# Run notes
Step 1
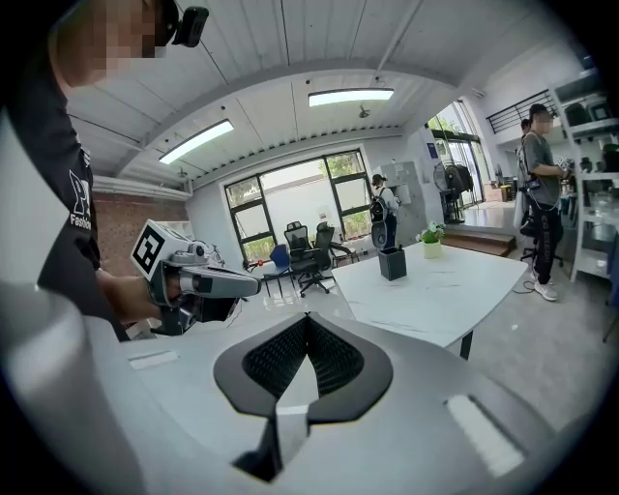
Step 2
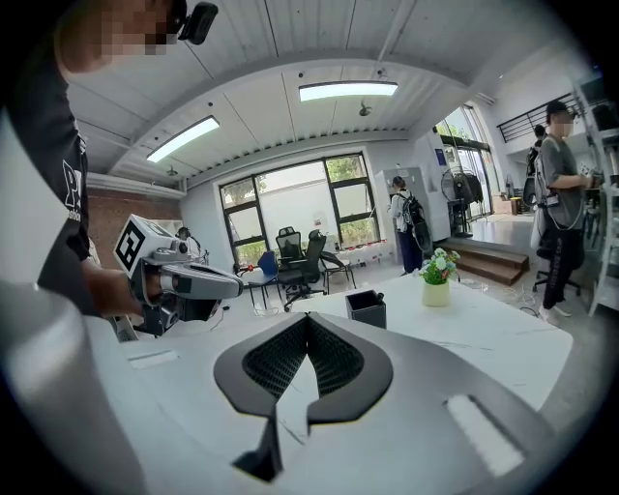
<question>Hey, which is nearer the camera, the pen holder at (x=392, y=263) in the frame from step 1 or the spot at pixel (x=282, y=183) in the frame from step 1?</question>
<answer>The pen holder at (x=392, y=263) in the frame from step 1 sits closer.</answer>
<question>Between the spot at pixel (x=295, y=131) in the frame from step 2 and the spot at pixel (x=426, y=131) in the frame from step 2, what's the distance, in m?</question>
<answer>They're about 2.77 m apart.</answer>
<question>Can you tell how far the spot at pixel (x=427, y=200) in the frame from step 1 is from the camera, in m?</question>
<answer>2.71 m from the camera.</answer>
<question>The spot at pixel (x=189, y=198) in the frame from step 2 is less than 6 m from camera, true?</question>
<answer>yes</answer>
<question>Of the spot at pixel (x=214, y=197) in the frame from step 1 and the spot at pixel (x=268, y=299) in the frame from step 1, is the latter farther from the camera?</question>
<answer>no</answer>
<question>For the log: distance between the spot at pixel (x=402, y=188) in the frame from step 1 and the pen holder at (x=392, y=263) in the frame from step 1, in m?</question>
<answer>That's roughly 2.87 m.</answer>
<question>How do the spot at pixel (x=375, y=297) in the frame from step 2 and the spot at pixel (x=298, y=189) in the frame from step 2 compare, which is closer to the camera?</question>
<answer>It looks like the spot at pixel (x=375, y=297) in the frame from step 2 is nearer.</answer>
